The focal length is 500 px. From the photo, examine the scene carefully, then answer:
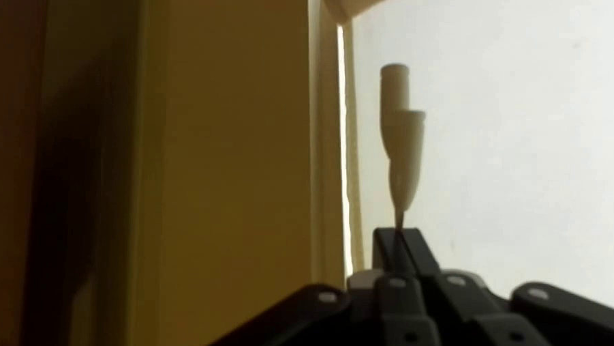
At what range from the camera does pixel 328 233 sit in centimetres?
24.9

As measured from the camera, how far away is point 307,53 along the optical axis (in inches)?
10.96

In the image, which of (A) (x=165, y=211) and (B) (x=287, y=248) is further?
(A) (x=165, y=211)

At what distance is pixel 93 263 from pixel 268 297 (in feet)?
0.934

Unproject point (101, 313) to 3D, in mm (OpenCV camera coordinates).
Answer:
(-186, 128, 449)

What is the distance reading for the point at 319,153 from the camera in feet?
0.857

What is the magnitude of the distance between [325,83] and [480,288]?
6.62 inches

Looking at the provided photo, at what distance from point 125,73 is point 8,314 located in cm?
23.9

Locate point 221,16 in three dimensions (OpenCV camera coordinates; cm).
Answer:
(-5.7, -10.4, 33.9)

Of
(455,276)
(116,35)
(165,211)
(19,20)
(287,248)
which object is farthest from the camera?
(116,35)

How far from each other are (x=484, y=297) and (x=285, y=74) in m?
0.196

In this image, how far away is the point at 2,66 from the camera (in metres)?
0.385

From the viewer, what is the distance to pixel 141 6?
18.87 inches

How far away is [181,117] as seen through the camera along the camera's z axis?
351mm

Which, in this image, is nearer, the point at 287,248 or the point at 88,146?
the point at 287,248

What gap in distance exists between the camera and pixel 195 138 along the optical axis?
0.336 metres

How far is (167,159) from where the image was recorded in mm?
355

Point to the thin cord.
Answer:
(398, 220)
